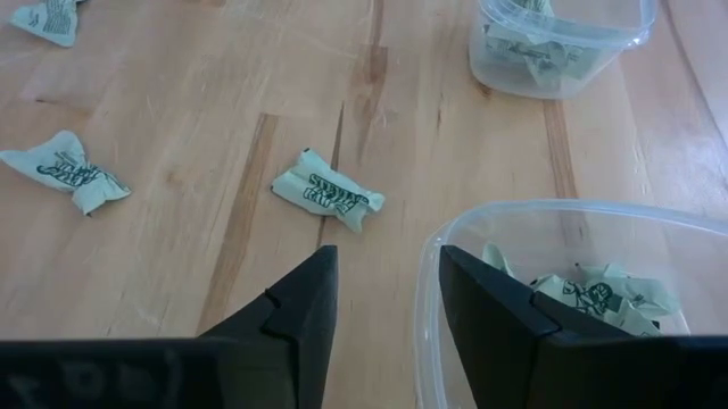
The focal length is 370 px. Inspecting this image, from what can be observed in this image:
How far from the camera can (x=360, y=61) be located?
0.23m

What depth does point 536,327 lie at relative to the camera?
6.3 centimetres

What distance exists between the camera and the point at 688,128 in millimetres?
222

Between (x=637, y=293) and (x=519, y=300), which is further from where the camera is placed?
(x=637, y=293)

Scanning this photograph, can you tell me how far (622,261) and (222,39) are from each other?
0.26 meters

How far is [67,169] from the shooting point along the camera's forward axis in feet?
0.58

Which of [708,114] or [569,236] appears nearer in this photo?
[569,236]

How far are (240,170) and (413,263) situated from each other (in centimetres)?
9.8

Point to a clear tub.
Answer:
(423, 298)

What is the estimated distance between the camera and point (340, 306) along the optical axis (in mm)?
163

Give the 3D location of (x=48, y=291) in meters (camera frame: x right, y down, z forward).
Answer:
(-0.134, 0.038, 0.157)

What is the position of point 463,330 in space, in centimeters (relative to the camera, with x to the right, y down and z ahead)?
(2.5, 3.1, 9.1)

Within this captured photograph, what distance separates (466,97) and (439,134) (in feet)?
0.11

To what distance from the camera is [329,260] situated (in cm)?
9.5

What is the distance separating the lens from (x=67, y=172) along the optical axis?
174 mm

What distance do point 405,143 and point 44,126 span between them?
7.48 inches

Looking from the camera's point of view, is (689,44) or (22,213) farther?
(689,44)

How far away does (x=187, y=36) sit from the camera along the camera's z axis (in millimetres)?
227
